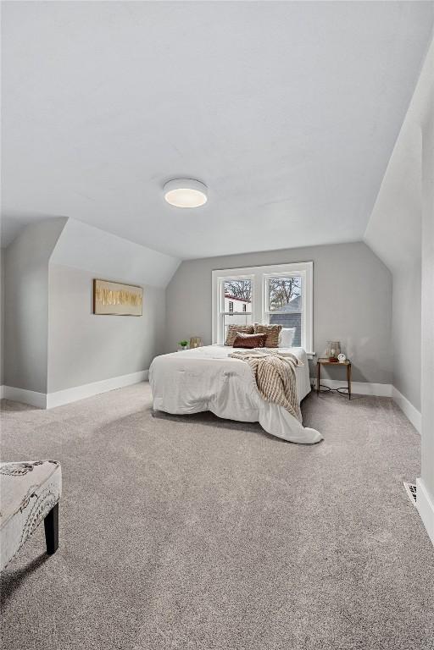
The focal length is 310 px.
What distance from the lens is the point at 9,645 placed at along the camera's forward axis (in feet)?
3.69

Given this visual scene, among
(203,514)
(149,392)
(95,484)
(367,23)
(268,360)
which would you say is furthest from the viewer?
(149,392)

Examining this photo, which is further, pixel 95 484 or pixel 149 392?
pixel 149 392

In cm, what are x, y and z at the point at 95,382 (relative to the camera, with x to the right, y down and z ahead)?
(-193, 92, 501)

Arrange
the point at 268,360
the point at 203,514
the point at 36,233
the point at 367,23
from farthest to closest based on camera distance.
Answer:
the point at 36,233, the point at 268,360, the point at 203,514, the point at 367,23

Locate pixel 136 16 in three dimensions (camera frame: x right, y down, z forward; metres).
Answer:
(-0.35, -1.35, 1.37)

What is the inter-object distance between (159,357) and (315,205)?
2536mm

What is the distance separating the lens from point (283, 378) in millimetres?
3211

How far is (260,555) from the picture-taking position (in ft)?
5.12

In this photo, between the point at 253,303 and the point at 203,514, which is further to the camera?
the point at 253,303

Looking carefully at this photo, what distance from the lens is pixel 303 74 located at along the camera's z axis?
5.56 feet

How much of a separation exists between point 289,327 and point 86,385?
348cm

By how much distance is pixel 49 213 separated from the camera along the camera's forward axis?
3.83m

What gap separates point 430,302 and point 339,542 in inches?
55.6

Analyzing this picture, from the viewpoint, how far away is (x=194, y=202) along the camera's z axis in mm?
3119

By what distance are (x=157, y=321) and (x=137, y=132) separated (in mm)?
4525

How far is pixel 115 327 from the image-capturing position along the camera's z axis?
214 inches

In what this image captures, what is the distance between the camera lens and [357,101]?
1893 mm

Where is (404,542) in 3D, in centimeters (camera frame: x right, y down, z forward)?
(99, 115, 165)

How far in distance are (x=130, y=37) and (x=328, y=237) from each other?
153 inches

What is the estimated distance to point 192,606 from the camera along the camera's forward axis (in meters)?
1.28

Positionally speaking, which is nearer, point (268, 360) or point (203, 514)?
point (203, 514)

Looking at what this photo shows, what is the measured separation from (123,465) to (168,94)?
2621 mm
